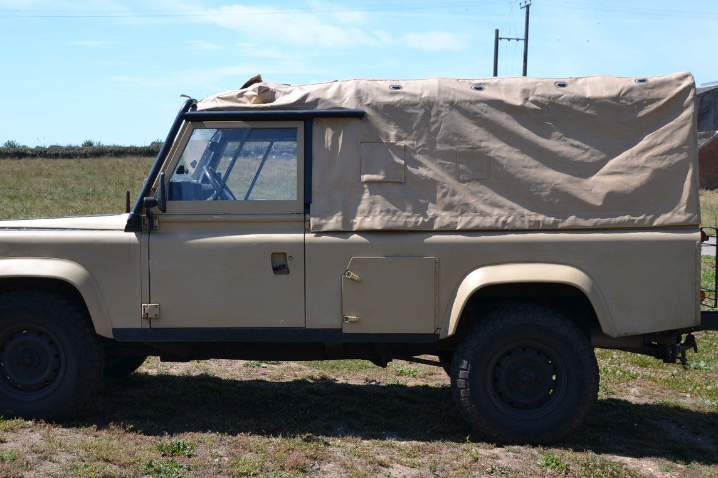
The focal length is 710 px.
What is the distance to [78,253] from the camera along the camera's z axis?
5.07 metres

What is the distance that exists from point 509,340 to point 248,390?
101 inches

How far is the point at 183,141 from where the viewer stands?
16.9 ft

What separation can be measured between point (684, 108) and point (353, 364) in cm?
408

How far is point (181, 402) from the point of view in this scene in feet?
19.6

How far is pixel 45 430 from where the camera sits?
4961mm

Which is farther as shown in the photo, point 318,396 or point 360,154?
point 318,396

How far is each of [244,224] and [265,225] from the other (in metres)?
0.15

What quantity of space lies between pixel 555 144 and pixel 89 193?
2164 centimetres

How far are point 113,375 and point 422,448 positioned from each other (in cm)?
305

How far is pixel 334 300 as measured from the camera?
5055 millimetres

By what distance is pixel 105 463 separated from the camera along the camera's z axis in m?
4.45

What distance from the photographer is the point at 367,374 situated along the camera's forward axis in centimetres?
723

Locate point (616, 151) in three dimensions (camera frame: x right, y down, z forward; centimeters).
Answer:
(184, -62, 521)

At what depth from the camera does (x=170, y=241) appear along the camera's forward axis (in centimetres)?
505

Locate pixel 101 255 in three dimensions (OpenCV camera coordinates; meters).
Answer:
(-1.86, 0.12, 5.06)

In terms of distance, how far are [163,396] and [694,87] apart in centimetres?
484

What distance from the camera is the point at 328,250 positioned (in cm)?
503

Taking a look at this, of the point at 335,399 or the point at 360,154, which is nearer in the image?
the point at 360,154

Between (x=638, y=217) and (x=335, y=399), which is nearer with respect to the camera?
(x=638, y=217)

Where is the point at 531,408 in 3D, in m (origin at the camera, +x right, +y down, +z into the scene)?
(1.25, 1.23, 5.19)
